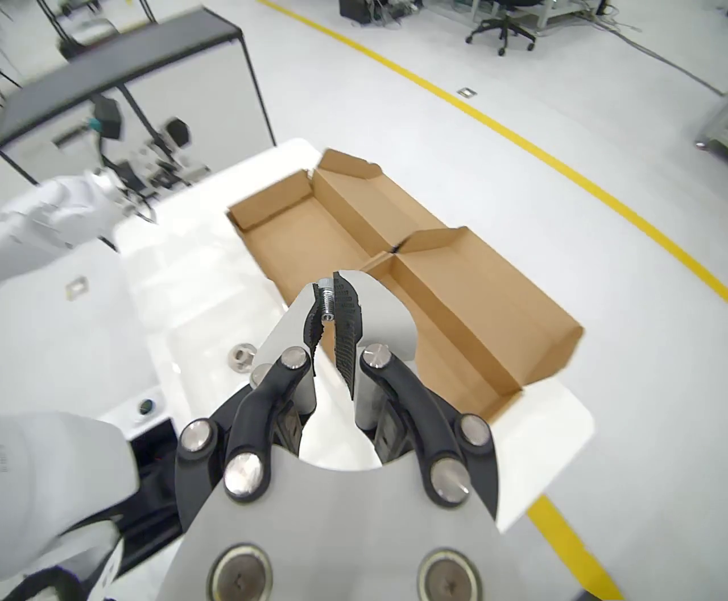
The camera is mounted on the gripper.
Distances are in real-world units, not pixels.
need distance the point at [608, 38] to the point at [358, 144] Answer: 310.1cm
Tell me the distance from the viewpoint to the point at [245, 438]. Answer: 6.5cm
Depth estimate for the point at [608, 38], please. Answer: 233.9cm
